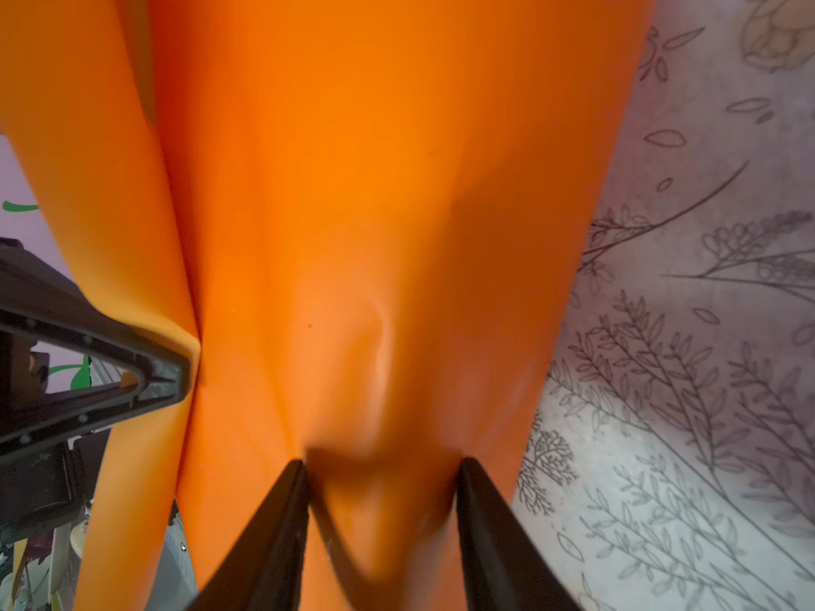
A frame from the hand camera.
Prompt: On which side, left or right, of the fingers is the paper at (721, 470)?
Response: right

